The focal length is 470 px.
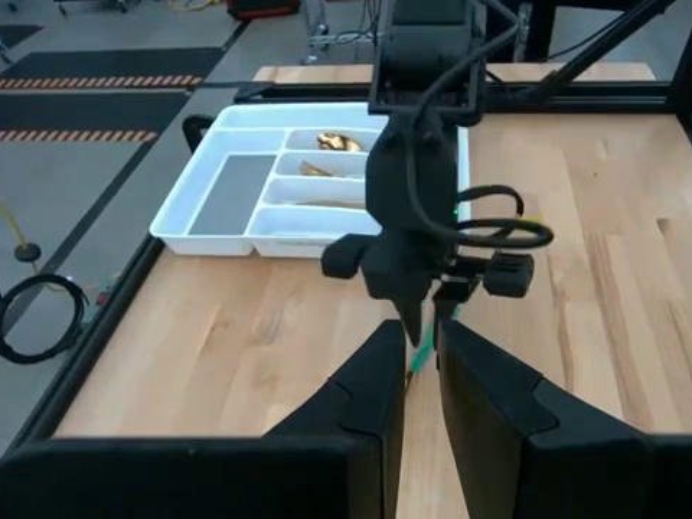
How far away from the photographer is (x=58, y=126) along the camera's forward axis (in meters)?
2.67

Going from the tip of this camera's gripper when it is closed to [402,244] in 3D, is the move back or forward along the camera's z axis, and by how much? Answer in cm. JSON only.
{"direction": "forward", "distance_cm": 21.9}

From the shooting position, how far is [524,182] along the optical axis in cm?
63.4

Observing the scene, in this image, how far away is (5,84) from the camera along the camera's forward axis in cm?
311.6

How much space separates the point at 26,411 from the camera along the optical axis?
1481 millimetres

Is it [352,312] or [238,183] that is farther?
[238,183]

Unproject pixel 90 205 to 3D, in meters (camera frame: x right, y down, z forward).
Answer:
(-1.129, -0.239, 2.147)

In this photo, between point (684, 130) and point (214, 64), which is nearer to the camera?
point (684, 130)

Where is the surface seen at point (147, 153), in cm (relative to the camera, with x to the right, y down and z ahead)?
(-97.5, -52.4, 238.3)

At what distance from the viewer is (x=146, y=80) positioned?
295.3cm

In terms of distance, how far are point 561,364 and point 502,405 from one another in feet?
1.42

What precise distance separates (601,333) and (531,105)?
0.44 m

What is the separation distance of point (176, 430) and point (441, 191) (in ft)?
1.12

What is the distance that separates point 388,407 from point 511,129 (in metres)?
0.74

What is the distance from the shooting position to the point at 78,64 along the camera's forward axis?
3.22 meters

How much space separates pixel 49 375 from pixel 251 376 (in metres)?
1.40

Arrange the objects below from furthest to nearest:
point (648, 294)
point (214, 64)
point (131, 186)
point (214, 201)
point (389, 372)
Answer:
point (214, 64)
point (131, 186)
point (214, 201)
point (648, 294)
point (389, 372)

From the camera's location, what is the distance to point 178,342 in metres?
0.53

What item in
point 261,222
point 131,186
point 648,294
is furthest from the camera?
point 131,186

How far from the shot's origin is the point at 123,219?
2.05m

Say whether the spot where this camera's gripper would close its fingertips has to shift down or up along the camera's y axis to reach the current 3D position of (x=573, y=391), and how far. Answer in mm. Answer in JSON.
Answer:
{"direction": "down", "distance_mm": 105}

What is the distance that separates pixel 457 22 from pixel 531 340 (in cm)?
30.8

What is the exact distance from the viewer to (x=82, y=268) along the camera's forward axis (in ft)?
6.13

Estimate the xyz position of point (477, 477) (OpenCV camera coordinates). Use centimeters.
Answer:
(2.3, 3.7, 7.8)

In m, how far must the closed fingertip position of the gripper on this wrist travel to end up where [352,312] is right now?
0.41

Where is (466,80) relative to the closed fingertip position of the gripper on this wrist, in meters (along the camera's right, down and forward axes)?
(0.066, -0.145, 0.211)
